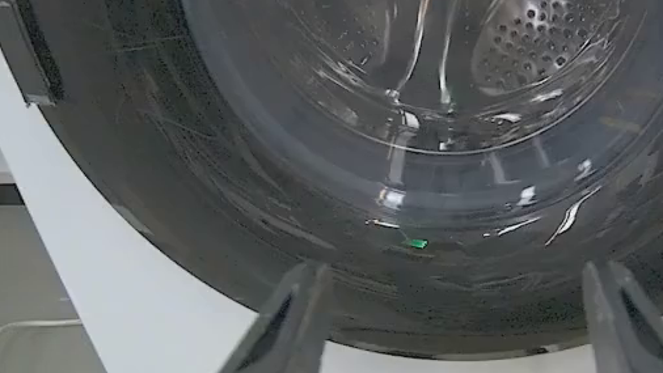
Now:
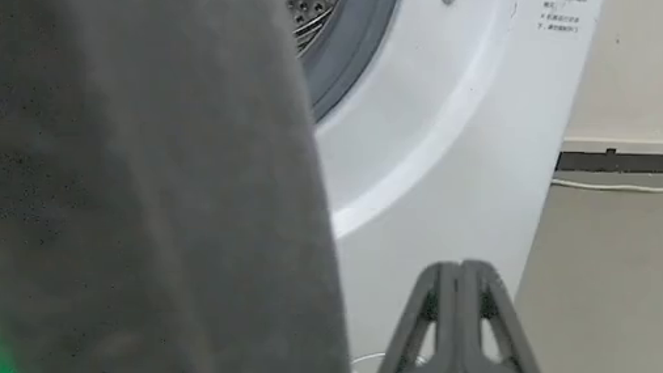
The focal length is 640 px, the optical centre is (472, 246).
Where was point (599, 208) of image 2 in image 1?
out of view
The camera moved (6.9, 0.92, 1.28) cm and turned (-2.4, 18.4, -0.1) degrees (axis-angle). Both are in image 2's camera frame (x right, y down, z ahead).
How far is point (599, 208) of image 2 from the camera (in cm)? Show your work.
Match in image 1: out of view, so can't triangulate
Depth by eye ≈ 110.8 cm
